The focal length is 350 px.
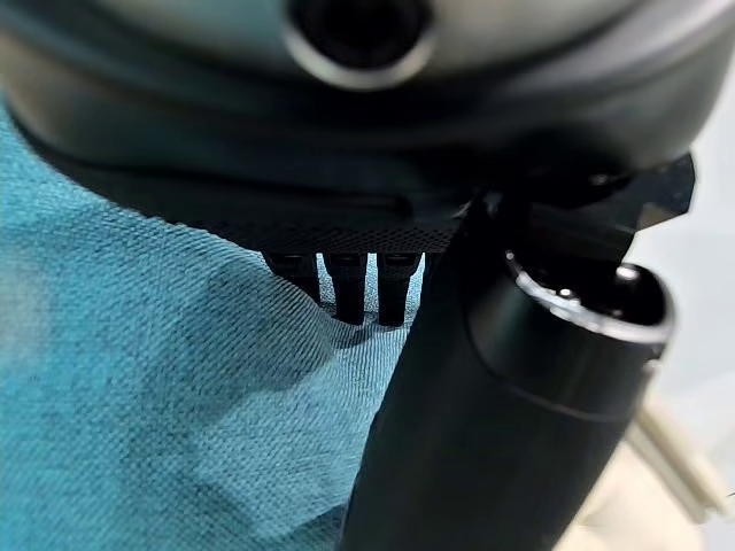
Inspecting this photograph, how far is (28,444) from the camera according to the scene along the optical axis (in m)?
0.11

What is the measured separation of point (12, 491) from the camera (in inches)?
4.06

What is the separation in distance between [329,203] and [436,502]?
0.214ft

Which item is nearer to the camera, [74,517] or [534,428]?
[534,428]

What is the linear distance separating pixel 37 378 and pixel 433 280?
13.2cm

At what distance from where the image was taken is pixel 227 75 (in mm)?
46

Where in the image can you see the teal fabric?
(137,403)

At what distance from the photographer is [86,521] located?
110 mm

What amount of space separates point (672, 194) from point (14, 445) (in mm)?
183

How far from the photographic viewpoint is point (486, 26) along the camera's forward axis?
42 mm

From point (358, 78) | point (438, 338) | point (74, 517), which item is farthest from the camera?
point (74, 517)

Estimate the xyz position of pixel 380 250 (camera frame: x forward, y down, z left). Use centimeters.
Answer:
(8.9, -1.0, 0.1)

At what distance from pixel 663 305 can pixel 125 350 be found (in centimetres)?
14.4

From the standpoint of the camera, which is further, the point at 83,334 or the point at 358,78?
the point at 83,334

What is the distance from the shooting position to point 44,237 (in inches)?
4.44

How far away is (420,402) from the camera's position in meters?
0.07

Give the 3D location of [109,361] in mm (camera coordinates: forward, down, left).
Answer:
(114, 23, 90)

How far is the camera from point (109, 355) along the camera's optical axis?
114mm
